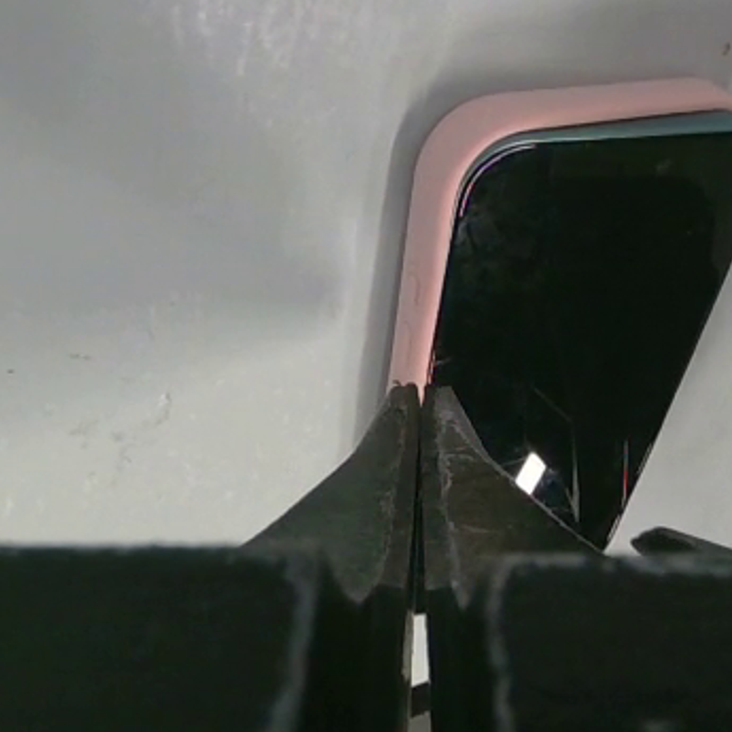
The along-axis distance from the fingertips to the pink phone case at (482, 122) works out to 2.7 centimetres.
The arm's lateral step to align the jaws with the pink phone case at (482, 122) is 1.1 centimetres right.
